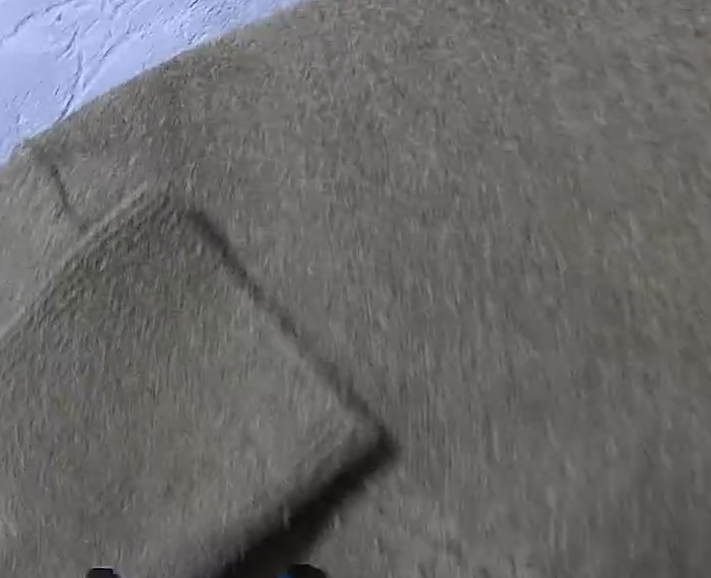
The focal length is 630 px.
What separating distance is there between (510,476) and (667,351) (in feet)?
0.117

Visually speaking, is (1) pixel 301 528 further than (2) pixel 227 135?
No

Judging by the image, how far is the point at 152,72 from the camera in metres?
0.155

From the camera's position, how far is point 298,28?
0.473 ft

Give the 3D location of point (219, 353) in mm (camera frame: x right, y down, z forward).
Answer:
(-27, 13, 121)

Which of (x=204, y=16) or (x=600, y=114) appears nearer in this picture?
(x=600, y=114)

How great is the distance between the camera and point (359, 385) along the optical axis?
114 millimetres

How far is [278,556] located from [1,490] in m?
0.068

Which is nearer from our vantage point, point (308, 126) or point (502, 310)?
point (502, 310)

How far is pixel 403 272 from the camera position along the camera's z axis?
4.69 inches

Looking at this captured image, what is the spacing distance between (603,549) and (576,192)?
2.44 inches

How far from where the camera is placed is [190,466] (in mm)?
114

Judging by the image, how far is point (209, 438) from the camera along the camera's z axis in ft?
0.378

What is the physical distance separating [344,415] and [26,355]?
0.075 metres

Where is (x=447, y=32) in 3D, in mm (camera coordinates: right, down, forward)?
(23, -56, 129)

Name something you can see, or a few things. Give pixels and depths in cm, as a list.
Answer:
- sweater (568, 196): 11.2 cm
- sleeve cuff (172, 388): 12.1 cm

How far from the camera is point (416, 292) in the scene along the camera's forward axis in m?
0.117

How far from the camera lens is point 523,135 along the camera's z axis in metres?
0.118
